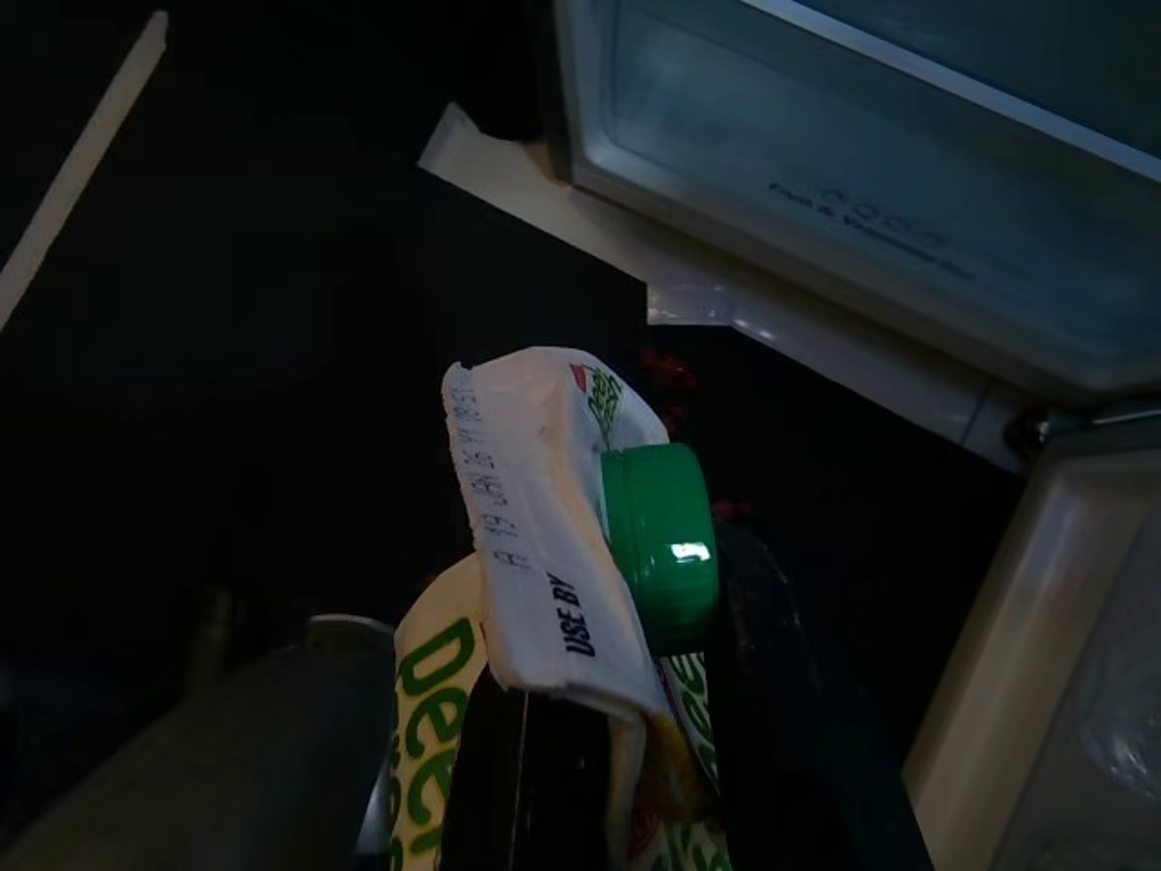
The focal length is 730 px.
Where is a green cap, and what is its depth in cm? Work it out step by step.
Location: (659, 521)
Endpoints: (646, 447), (680, 652)
Span in the image = sqrt((680 - 646)^2 + (652 - 447)^2) = 208 px
True span: about 2.5 cm
Distance from the camera = focal length * true span / span in the image = 730 * 2.5 / 208 = 8.8 cm
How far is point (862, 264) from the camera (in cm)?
56.1
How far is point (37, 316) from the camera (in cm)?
69.3
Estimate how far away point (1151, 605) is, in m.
0.313
